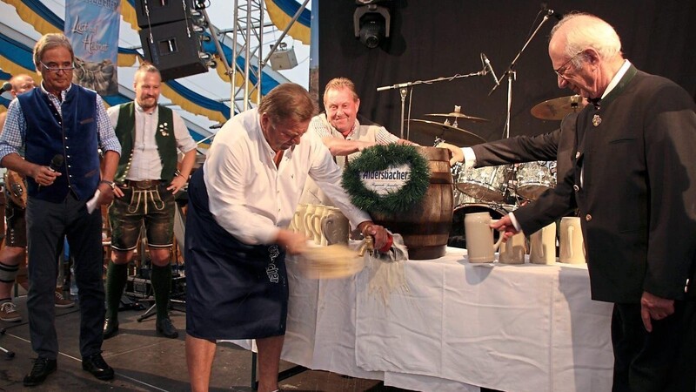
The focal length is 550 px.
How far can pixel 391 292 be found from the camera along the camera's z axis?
2197 mm

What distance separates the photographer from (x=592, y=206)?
5.54 feet

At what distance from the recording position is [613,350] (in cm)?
176

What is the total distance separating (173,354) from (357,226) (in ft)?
6.61

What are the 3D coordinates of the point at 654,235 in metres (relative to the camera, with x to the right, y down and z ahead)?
(0.85, 0.11, 1.52)

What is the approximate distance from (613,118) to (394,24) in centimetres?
398

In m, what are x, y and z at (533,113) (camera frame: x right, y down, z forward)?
(1.39, -0.62, 4.13)

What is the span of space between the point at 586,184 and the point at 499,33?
3.51 meters

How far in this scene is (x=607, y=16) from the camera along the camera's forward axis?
14.3 feet

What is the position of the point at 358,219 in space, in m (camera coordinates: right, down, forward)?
(0.04, 0.10, 2.26)

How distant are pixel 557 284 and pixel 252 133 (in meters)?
1.26

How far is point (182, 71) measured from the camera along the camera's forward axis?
5.57 meters

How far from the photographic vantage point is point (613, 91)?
168 cm

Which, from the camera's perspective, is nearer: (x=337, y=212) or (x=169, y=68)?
(x=337, y=212)

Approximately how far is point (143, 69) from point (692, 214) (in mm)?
3439

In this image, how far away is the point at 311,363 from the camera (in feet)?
7.98

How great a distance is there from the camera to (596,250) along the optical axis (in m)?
1.67

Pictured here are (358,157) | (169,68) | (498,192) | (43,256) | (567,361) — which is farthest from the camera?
(169,68)

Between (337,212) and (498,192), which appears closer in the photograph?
(337,212)

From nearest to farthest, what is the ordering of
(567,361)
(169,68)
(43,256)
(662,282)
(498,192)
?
(662,282)
(567,361)
(43,256)
(498,192)
(169,68)

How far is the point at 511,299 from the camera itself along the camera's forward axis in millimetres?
1983

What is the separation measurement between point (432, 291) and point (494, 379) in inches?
15.1
